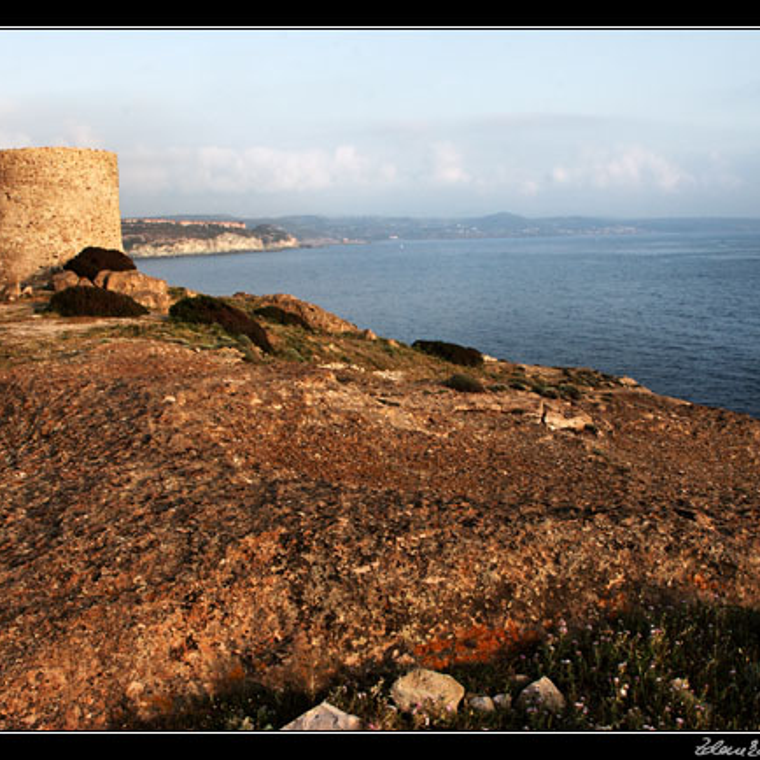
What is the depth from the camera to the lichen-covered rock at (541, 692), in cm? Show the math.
Opposite edges: (517, 700), (565, 700)
Real size across the line of sight ≈ 33.6 cm
Apparent size = 565 − 517 = 48 px
Focal length ≈ 670 px
Depth = focal length × real size / apparent size = 670 × 33.6 / 48 = 469.0 cm
